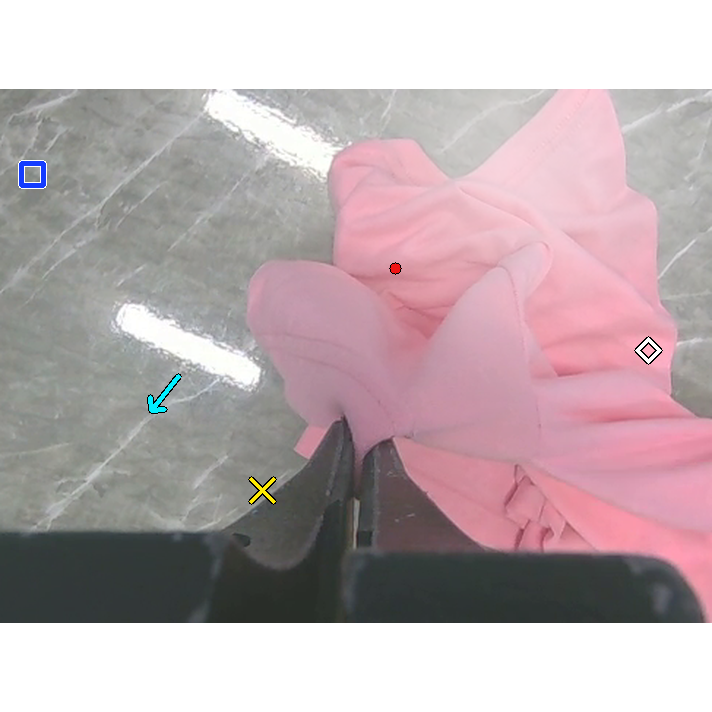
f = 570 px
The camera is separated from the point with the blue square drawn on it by 29.0 cm.
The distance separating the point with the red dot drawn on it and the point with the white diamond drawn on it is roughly 14.9 cm.
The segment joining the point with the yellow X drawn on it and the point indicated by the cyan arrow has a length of 7.7 cm.
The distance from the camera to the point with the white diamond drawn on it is 30.7 cm.
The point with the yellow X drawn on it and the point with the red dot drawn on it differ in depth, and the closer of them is the point with the red dot drawn on it.
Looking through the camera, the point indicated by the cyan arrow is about 31.9 cm away.
